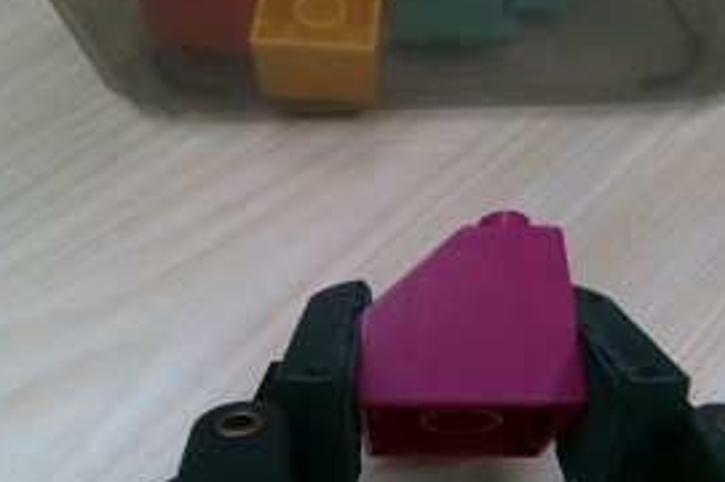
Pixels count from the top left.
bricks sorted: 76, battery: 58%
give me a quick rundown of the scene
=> The gripper is holding a magenta sloped brick over a light wood-look surface. Behind it is a translucent plastic bin with a few coloured bricks in it, including red, yellow-orange and teal ones.
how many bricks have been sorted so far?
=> 76 bricks
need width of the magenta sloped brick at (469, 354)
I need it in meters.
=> Approximately 0.034 metres.
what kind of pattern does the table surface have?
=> light wood grain
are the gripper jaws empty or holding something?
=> holding something
